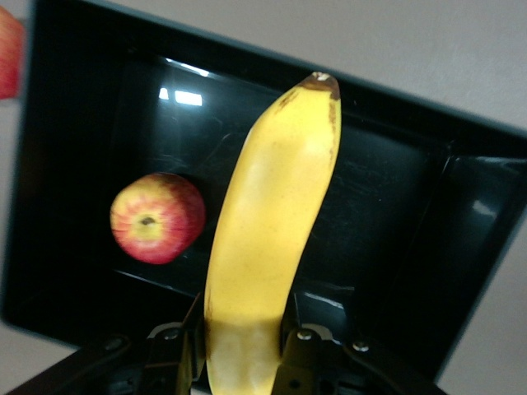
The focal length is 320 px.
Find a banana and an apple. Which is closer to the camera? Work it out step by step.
Banana: at (278, 184), depth: about 11.2 cm
Apple: at (158, 213), depth: about 24.2 cm
Comparison: 11.2 < 24.2
Answer: banana
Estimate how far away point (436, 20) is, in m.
0.25
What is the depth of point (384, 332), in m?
0.30
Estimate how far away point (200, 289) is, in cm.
32.6
